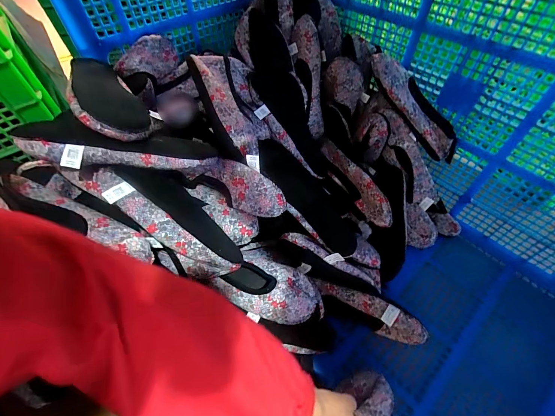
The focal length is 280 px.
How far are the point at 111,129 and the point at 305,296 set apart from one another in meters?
0.36

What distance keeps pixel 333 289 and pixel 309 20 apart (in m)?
0.56

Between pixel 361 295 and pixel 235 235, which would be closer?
pixel 235 235

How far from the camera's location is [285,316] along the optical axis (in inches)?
16.71

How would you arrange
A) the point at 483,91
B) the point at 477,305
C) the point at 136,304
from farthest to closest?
the point at 477,305 > the point at 483,91 > the point at 136,304

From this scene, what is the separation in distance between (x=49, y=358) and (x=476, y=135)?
73.4 centimetres

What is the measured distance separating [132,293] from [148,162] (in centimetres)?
24.3

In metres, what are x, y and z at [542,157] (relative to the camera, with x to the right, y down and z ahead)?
(0.495, -0.095, 0.517)

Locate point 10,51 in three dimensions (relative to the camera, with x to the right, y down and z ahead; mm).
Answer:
(-437, -256, 453)

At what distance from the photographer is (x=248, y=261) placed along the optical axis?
450 millimetres

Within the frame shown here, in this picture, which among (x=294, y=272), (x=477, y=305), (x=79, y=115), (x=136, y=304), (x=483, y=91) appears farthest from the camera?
(x=477, y=305)

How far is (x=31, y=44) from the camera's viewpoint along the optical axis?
62.5cm

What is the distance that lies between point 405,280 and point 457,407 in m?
0.24

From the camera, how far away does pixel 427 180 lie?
636 mm

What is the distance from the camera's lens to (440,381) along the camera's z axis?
529 mm

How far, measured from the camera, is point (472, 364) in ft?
1.77

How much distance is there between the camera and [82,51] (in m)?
0.51

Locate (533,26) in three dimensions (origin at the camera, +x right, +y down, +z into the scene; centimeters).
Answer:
(40.3, -28.7, 43.6)

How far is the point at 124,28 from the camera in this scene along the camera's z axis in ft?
1.79

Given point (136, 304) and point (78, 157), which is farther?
point (78, 157)

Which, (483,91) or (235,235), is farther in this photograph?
(483,91)

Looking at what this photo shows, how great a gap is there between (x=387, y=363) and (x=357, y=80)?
57.5cm

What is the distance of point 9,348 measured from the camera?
0.16 metres
